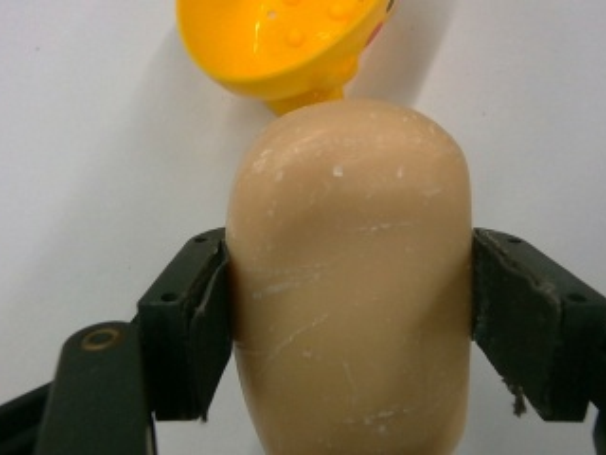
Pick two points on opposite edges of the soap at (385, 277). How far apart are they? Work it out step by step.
True size ≈ 5.2 cm
Edge pixels: (231, 277), (470, 277)
Apparent size = 470 - 231 = 239 px
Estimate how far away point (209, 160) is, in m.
0.185
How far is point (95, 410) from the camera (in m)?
0.052
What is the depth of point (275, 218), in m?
0.079
